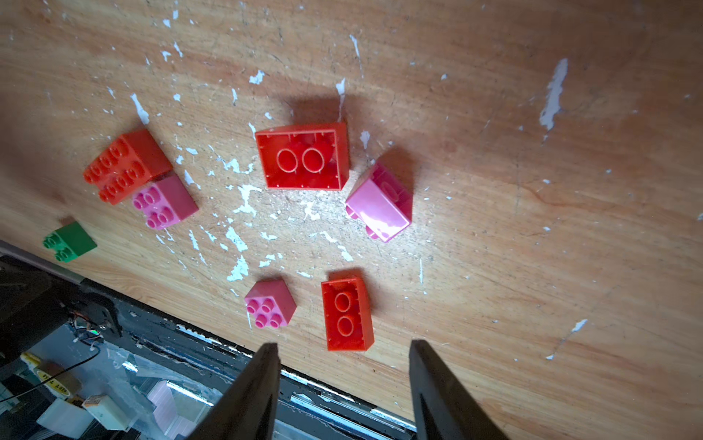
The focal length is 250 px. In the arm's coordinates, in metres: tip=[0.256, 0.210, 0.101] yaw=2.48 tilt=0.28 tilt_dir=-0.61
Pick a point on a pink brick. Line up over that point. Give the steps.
Pink brick: at (381, 206)
Going straight down, the gripper lands at: (381, 232)
Error right in the picture ≈ 0.003 m
Error up in the picture ≈ 0.034 m
Picture right, in the arm's axes = (cos(yaw), sin(yaw)) = (cos(2.48), sin(2.48)) = (-0.789, 0.614)
Picture up, in the arm's axes = (-sin(yaw), cos(yaw)) = (-0.614, -0.789)
Move = error right × picture right + error up × picture up = 0.003 × (-0.789, 0.614) + 0.034 × (-0.614, -0.789) = (-0.023, -0.025) m
New position = tip + move = (0.256, 0.210) + (-0.023, -0.025) = (0.233, 0.185) m
Length of the move = √((-0.023)² + (-0.025)²) = 0.034 m
Lined up before the move (within 0.02 m)? 0.034 ≥ 0.02, so no
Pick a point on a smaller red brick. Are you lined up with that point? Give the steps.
Smaller red brick: at (347, 312)
Going straight down, the gripper lands at: (381, 232)
Error right in the picture ≈ -0.019 m
Error up in the picture ≈ -0.063 m
Picture right, in the arm's axes = (cos(yaw), sin(yaw)) = (cos(2.48), sin(2.48)) = (-0.789, 0.614)
Picture up, in the arm's axes = (-sin(yaw), cos(yaw)) = (-0.614, -0.789)
Move = error right × picture right + error up × picture up = -0.019 × (-0.789, 0.614) + (-0.063) × (-0.614, -0.789) = (0.054, 0.038) m
New position = tip + move = (0.256, 0.210) + (0.054, 0.038) = (0.310, 0.248) m
Length of the move = √(0.054² + 0.038²) = 0.066 m
Lined up (within 0.02 m)? 0.066 ≥ 0.02, so no
